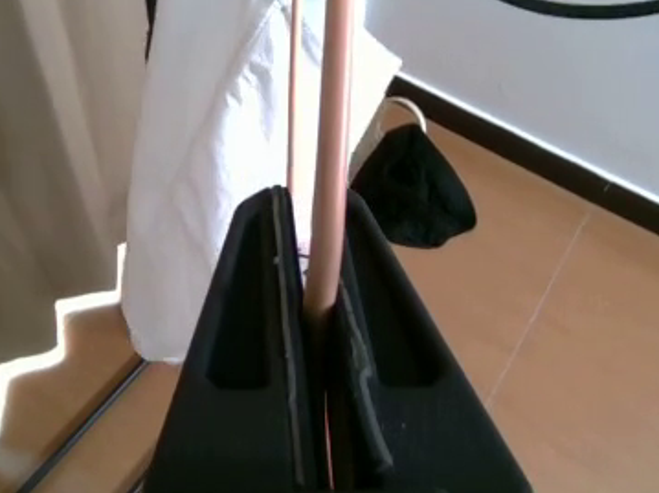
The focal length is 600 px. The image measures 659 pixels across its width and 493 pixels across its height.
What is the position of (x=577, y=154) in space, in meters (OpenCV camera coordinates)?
(0.631, -0.239, 1.640)

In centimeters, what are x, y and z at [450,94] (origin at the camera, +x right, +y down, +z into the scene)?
(33.1, -42.9, 173.3)

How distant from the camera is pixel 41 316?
1.144 meters

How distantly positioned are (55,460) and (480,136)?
1.344 metres

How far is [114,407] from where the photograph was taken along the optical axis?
1.182m

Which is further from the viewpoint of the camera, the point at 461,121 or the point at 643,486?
the point at 461,121

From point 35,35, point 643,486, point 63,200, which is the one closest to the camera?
point 35,35

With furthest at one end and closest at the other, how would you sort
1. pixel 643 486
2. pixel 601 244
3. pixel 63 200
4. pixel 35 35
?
1. pixel 601 244
2. pixel 643 486
3. pixel 63 200
4. pixel 35 35

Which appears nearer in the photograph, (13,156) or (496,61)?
(13,156)

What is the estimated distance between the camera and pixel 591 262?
1.539 metres

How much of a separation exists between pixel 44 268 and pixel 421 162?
763 mm

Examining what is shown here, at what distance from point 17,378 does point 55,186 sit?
0.486 m

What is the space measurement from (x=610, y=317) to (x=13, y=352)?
130.5cm

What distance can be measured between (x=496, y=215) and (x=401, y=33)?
0.563m

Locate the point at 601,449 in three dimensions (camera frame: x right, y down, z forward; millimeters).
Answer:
(527, 401, 1266)

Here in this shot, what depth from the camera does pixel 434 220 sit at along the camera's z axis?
1.182 meters

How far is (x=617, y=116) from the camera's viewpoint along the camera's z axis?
1511mm

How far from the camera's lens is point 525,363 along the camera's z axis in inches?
53.26

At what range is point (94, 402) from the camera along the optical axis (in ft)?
3.891

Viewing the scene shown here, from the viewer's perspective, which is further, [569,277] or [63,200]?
[569,277]

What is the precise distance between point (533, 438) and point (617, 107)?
0.798 metres

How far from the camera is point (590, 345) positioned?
140.1 cm

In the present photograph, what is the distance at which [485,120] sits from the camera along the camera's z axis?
1713 millimetres
